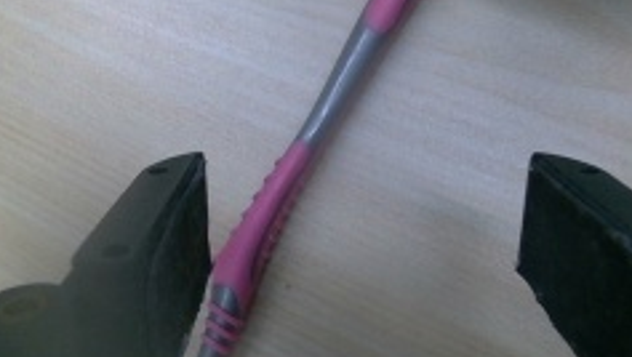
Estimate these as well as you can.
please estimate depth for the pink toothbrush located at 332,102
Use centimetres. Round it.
Around 14 centimetres
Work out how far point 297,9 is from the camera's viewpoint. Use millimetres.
Around 149 millimetres
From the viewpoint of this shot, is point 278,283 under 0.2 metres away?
Yes
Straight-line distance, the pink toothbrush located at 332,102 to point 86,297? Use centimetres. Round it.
Around 8 centimetres
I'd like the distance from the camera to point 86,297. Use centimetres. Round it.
Around 7 centimetres
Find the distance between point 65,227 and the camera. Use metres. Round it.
Around 0.15 metres
